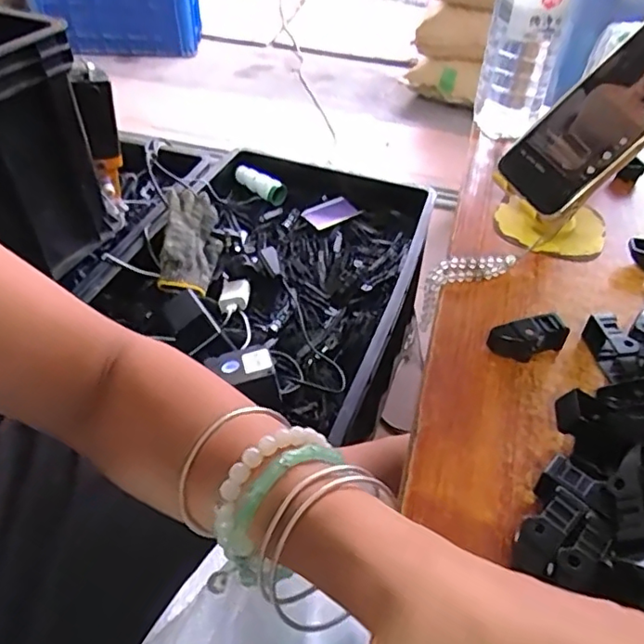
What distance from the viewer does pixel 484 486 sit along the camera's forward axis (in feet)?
0.997

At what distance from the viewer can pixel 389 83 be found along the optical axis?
2.054 m

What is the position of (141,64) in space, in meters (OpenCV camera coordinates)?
(-0.678, -0.976, 2.156)

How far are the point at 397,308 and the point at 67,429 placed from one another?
0.631 meters

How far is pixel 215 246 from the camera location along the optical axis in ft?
3.100

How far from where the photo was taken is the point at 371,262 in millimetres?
950

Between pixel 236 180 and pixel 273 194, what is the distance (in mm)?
96

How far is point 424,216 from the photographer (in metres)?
1.007

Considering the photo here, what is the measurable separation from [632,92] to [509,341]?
8.34 inches

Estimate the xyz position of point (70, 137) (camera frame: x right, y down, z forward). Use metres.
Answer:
(-0.338, -0.250, 0.785)

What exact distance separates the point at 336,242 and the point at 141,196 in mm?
375

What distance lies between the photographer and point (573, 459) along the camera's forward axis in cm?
29.3

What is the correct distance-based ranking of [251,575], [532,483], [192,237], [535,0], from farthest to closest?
[192,237]
[535,0]
[532,483]
[251,575]

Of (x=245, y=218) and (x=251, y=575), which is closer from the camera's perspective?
(x=251, y=575)

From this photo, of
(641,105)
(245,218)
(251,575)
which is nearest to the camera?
(251,575)

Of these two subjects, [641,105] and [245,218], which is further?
[245,218]

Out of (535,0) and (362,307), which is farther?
(362,307)

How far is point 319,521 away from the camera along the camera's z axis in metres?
0.203

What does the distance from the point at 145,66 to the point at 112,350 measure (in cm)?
219.1

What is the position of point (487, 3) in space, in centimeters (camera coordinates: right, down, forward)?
(49.5, -95.4, 160.7)

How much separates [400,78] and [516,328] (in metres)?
1.885

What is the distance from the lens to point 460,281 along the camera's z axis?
416 mm

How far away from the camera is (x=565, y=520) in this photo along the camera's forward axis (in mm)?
270
